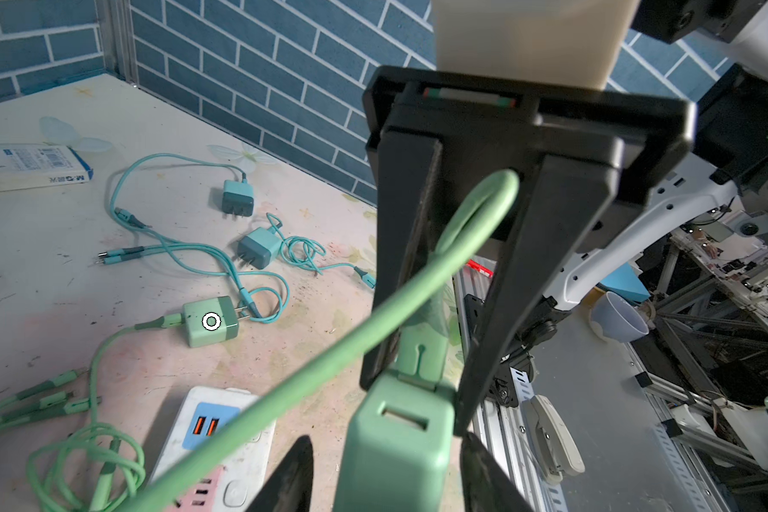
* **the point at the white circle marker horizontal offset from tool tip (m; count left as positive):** +0.175
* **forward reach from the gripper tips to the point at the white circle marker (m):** 0.190
